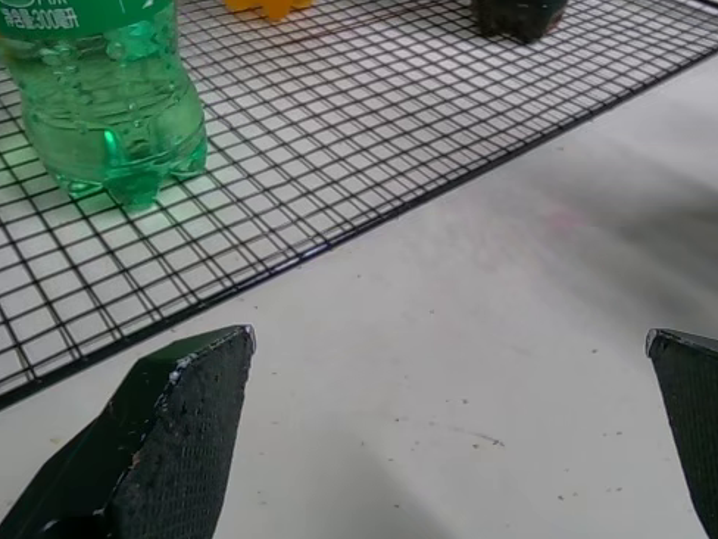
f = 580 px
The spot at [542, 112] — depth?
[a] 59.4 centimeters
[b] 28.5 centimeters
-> b
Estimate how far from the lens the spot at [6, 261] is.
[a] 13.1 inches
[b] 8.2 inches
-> b
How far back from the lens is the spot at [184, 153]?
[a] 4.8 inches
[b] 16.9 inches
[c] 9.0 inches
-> c
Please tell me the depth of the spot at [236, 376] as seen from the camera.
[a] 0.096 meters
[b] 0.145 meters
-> a
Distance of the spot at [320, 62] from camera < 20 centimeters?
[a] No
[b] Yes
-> a
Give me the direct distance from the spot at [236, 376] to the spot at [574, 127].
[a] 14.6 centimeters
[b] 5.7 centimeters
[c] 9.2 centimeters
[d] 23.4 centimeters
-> d
